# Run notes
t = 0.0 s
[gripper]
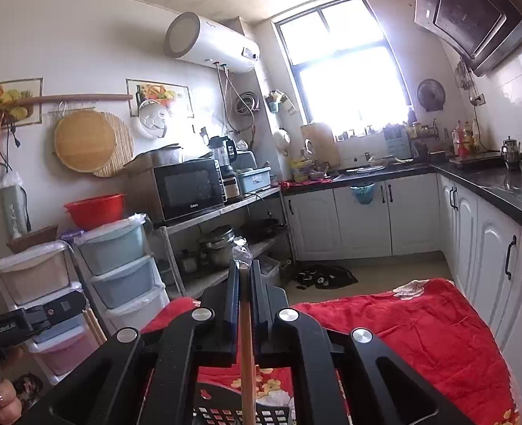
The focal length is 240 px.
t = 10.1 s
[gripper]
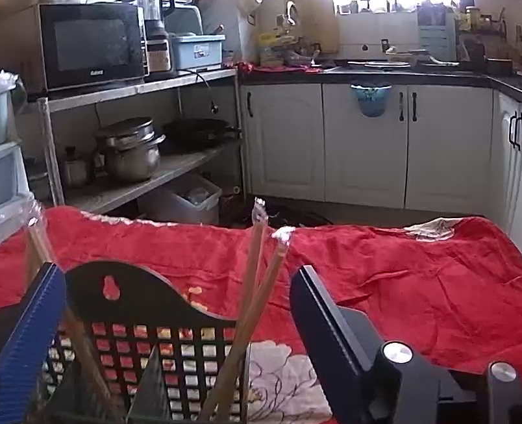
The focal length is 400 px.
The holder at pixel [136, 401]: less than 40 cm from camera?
yes
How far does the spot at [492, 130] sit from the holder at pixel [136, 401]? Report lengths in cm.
Straight line: 182.4 cm.
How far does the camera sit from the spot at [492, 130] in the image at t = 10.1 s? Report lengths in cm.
156.3 cm, roughly.
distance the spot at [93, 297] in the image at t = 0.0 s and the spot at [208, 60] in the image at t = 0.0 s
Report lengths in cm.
Close to 185.5 cm.
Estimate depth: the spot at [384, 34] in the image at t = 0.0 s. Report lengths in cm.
163.8 cm.
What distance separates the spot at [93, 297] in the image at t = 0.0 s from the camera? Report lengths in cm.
Close to 75.6 cm.
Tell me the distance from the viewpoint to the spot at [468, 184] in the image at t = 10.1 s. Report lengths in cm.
Looks like 170.6 cm.
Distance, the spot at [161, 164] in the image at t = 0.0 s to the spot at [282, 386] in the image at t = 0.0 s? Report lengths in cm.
Just about 103.9 cm.
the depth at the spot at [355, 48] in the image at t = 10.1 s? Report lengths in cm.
218.8 cm, roughly.
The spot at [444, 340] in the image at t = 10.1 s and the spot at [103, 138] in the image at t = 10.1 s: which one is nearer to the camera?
It's the spot at [444, 340] in the image at t = 10.1 s.
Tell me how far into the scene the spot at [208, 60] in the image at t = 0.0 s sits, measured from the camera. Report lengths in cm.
165.0 cm from the camera.
